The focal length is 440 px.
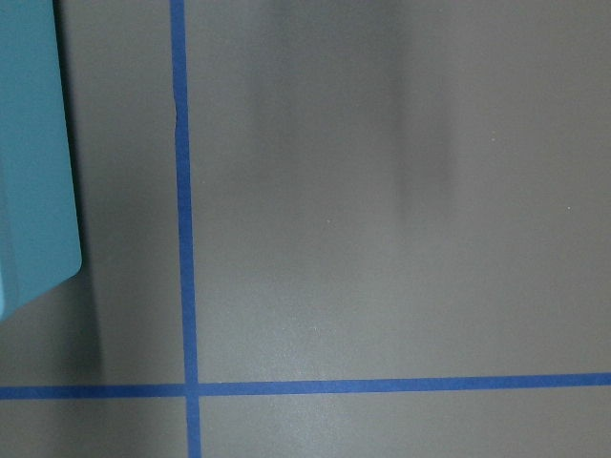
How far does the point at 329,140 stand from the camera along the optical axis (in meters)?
0.318

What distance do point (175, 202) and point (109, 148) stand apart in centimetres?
6.0

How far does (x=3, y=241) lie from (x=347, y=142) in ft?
0.718

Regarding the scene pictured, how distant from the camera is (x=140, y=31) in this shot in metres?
0.309

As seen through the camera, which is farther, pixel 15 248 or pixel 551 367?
pixel 551 367

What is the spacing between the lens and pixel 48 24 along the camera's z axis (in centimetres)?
29.4

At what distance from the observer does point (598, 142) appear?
1.057ft

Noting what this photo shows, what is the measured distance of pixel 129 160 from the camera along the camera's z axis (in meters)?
0.316

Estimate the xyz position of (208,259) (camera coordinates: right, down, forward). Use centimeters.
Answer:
(-7.1, 2.3, 32.3)

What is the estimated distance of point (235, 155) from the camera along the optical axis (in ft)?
1.042

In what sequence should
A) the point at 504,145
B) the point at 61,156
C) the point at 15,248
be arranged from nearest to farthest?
the point at 15,248 < the point at 61,156 < the point at 504,145

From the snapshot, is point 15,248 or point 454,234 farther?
point 454,234

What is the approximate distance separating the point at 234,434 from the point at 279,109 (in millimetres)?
246

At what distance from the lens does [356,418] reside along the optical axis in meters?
0.336

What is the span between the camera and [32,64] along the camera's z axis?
27.1 centimetres

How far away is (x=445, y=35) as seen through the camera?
1.028ft

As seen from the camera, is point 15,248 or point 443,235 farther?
point 443,235

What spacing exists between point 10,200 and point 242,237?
0.144 m

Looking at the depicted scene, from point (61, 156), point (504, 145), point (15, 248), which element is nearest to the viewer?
point (15, 248)

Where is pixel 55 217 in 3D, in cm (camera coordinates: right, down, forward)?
(-16.1, -0.7, 28.4)

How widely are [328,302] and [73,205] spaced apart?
7.69 inches

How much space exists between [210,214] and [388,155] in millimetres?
136

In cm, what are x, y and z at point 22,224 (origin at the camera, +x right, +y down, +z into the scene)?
(-15.8, -0.1, 24.5)
